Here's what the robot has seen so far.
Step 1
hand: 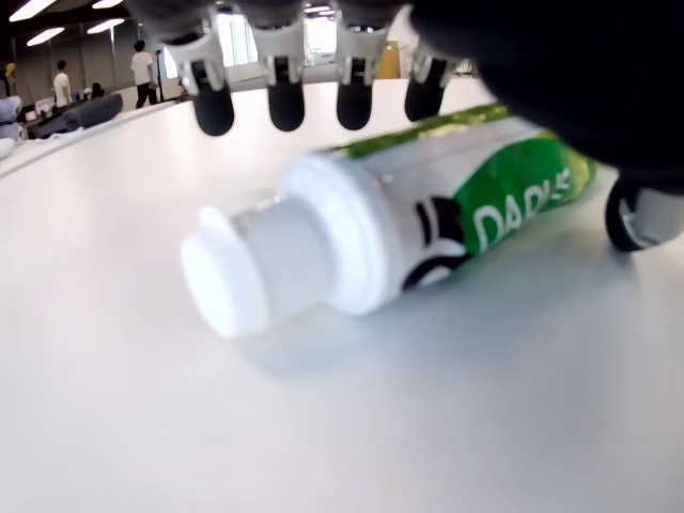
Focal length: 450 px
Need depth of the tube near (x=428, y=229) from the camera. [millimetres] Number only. 63
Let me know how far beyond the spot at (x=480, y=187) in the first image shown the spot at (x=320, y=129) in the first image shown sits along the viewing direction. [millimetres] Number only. 155
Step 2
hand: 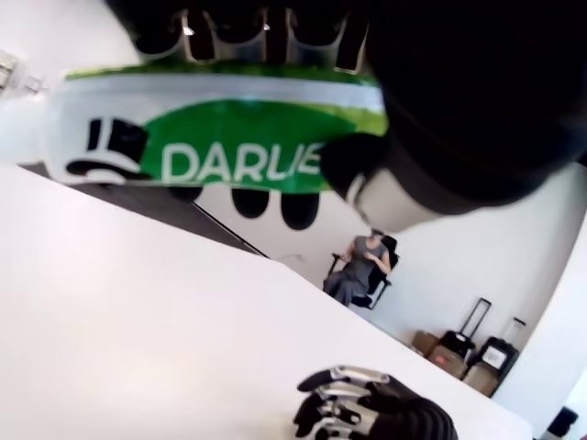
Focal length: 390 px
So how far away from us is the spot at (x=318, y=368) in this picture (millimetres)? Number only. 453
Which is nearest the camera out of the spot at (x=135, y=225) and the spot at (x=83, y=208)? spot at (x=83, y=208)
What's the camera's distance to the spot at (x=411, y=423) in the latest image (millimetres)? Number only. 209
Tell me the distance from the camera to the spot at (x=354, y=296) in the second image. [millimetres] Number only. 4200
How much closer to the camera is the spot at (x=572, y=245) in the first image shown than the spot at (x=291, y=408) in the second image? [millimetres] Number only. 238
